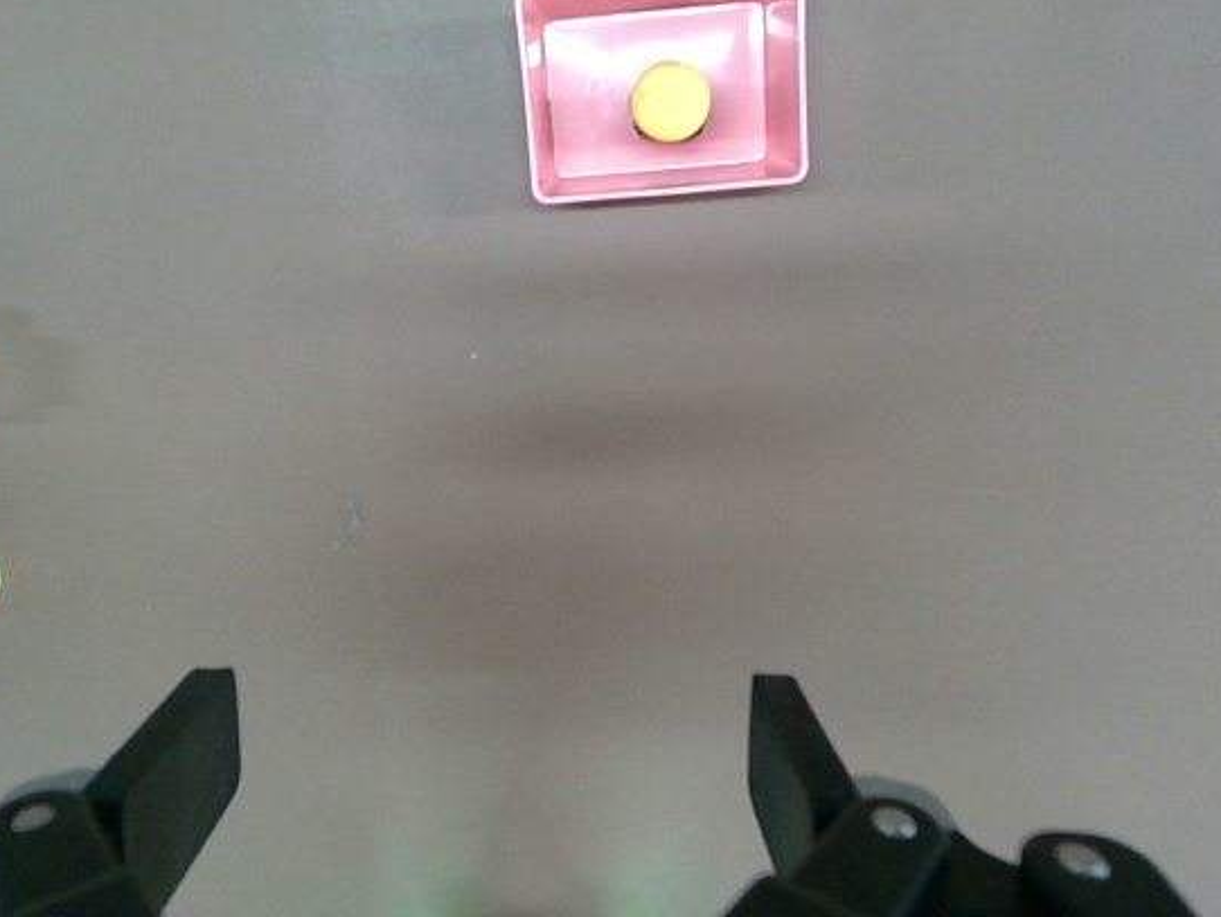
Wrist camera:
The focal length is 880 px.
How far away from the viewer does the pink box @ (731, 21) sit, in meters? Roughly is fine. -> The depth is 0.50 m.
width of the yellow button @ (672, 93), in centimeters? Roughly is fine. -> Best guess: 4 cm.
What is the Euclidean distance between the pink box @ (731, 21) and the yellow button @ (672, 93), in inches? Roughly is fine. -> Best guess: 4 in.
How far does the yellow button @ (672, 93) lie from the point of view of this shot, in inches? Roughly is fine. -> Somewhere near 17 in.
